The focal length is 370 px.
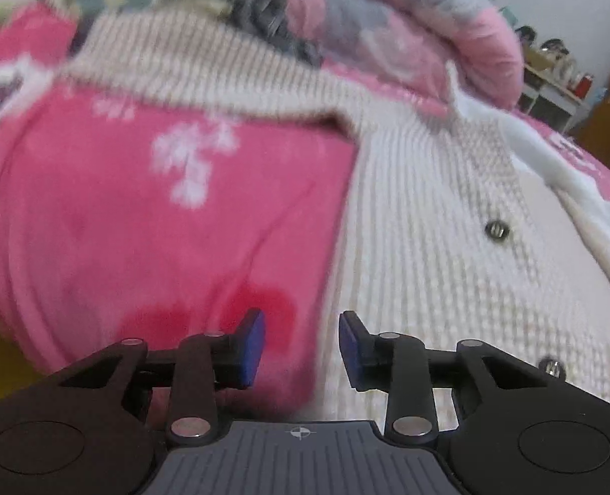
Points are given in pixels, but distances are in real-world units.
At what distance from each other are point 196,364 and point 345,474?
4.9 cm

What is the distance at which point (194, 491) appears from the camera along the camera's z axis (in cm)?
4.8

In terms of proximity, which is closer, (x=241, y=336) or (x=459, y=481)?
(x=459, y=481)

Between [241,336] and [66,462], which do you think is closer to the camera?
[66,462]

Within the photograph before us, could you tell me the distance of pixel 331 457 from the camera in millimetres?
57

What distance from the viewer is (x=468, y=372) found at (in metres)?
0.083

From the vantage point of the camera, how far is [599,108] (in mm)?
1928

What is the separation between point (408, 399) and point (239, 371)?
4.7 cm

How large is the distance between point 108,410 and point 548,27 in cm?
288.5

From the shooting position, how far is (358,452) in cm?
5.8

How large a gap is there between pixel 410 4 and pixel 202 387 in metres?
0.797

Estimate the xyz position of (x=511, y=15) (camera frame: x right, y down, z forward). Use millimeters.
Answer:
(1389, -1531, 1878)

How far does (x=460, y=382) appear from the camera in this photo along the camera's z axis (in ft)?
0.291

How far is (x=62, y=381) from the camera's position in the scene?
7.2 centimetres

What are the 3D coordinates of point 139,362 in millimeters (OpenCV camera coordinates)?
(-42, 30, 86)

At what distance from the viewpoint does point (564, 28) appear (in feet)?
5.877

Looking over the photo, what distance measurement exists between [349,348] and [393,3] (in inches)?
30.15

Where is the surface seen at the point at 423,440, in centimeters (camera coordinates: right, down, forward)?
(2.2, 3.6, 6.1)

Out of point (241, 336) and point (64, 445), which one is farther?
point (241, 336)

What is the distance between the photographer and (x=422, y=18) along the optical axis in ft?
2.105

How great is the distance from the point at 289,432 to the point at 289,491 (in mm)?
15
